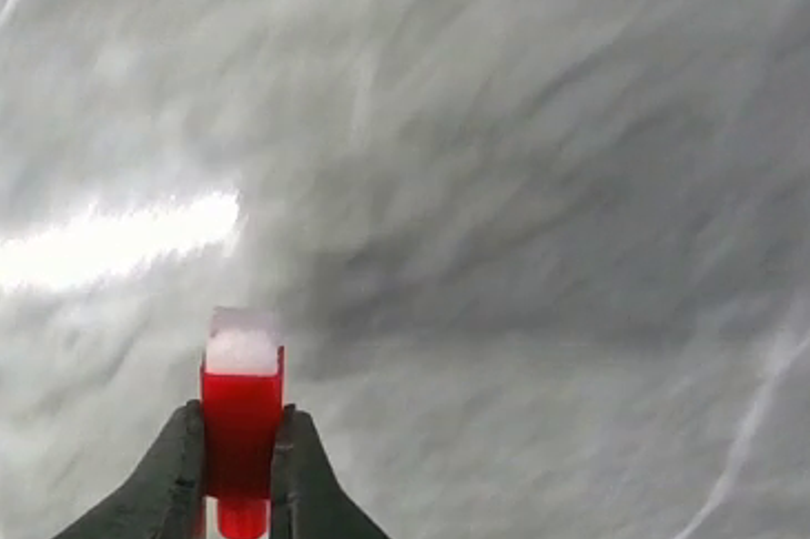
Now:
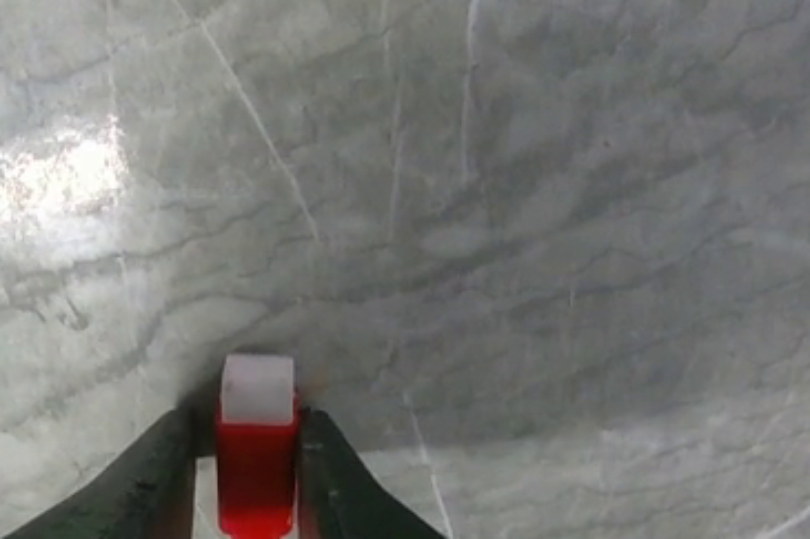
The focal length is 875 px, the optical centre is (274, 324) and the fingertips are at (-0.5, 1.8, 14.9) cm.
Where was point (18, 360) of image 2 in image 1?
[23, 367]
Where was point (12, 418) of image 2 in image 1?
[18, 413]
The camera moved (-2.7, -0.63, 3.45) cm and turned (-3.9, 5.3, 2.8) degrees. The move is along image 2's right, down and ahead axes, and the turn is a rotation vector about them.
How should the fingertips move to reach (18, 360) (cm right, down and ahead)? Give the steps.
Same point in image 1: (23, 367)
Lens distortion: small
With the camera's turn undone = (23, 367) rotated by (3.9, -5.3, -2.8) degrees = (-66, 322)
Disparity in x = -66 - 18 = -84 px
Pixels from centre = -66 - 274 = -340 px
Depth = (focal length * move right - pixels from centre * move ahead) / disparity = (875 * (-2.7) - (-340) * 3.45) / (-84) = (-2362.5 - (-1173)) / (-84) = -1189.5 / (-84) = 14.2 cm
Right of the camera = (x - centre x) * depth / focal length = (18 - 274) * 14.2 / 875 = -4.2 cm
Down from the camera = (y - centre y) * depth / focal length = (360 - 324) * 14.2 / 875 = 0.6 cm
From the fingertips = (right, down, depth) - fingertips = (-4.2, 0.6, 14.2) - (-0.5, 1.8, 14.9) = (-3.7, -1.2, -0.7) cm
Between the fingers? maybe
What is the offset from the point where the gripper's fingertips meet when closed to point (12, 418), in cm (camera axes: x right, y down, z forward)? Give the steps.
Same point in image 1: (18, 413)
Lens distortion: small
With the camera's turn undone = (18, 413) rotated by (3.9, -5.3, -2.8) degrees = (-68, 370)
Disparity in x = -68 - 12 = -80 px
Pixels from centre = -68 - 274 = -342 px
Depth = (focal length * move right - pixels from centre * move ahead) / disparity = (875 * (-2.7) - (-342) * 3.45) / (-80) = (-2362.5 - (-1179.9)) / (-80) = -1182.6 / (-80) = 14.8 cm
Right of the camera = (x - centre x) * depth / focal length = (12 - 274) * 14.8 / 875 = -4.4 cm
Down from the camera = (y - centre y) * depth / focal length = (418 - 324) * 14.8 / 875 = 1.6 cm
From the fingertips = (right, down, depth) - fingertips = (-4.4, 1.6, 14.8) - (-0.5, 1.8, 14.9) = (-3.9, -0.2, -0.1) cm
Between the fingers? maybe
